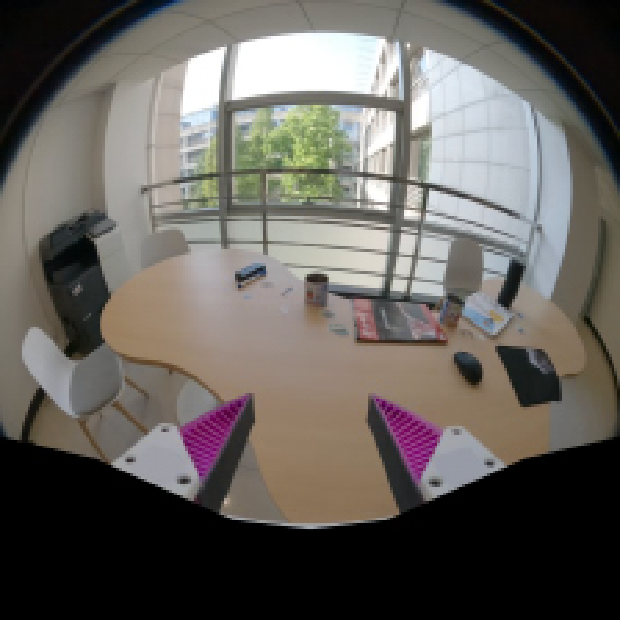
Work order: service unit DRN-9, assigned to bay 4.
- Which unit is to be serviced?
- Unit DRN-9
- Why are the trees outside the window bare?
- They aren't bare; they have green leaves.
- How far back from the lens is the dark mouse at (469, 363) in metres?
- 0.50 m
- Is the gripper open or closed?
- The gripper is open.
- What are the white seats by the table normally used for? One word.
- Sitting
